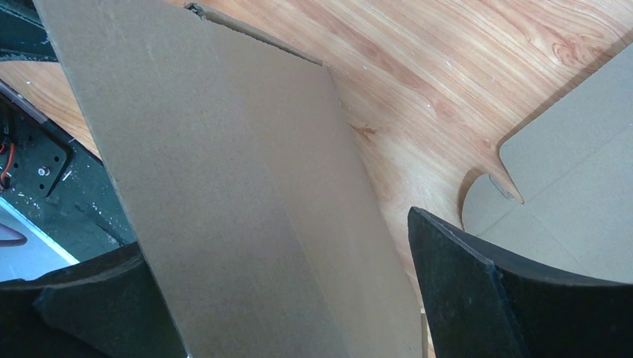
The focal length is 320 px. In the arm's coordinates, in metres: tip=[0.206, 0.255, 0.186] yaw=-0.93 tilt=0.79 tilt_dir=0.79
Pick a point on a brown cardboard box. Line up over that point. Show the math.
Brown cardboard box: at (214, 115)
Spot straight below the gripper: (300, 215)
Gap right in the image ≈ -0.026 m
Gap up in the image ≈ 0.043 m
Image right, in the arm's axes = (cos(yaw), sin(yaw)) = (cos(-0.93), sin(-0.93)) = (0.598, -0.802)
Image up, in the arm's axes = (-sin(yaw), cos(yaw)) = (0.802, 0.598)
Move = gap right * image right + gap up * image up = -0.026 * (0.598, -0.802) + 0.043 * (0.802, 0.598) = (0.019, 0.047) m
Goal = tip + move = (0.206, 0.255) + (0.019, 0.047) = (0.225, 0.302) m
Length of the move = sqrt(0.019^2 + 0.047^2) = 0.051 m
Already lined up (within 0.02 m)? 0.051 >= 0.02, so no
